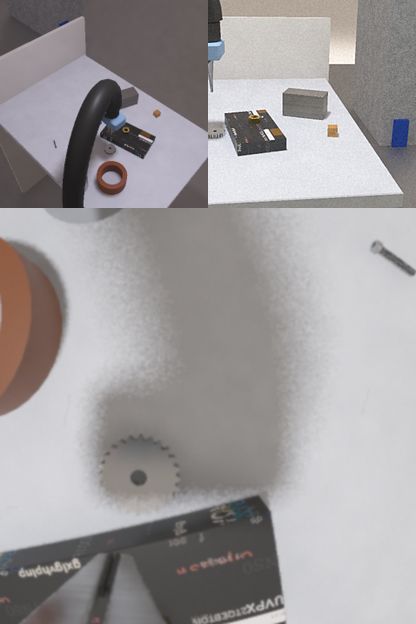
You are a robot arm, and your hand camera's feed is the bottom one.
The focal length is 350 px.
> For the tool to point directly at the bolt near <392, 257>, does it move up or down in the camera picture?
up
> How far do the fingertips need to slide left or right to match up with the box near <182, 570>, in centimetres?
2.4 centimeters to the right
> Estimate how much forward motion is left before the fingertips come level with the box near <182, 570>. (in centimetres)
7.7 centimeters
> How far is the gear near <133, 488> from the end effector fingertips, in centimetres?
9.7 centimeters
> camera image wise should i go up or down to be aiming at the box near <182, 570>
down
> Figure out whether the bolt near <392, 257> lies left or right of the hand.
right
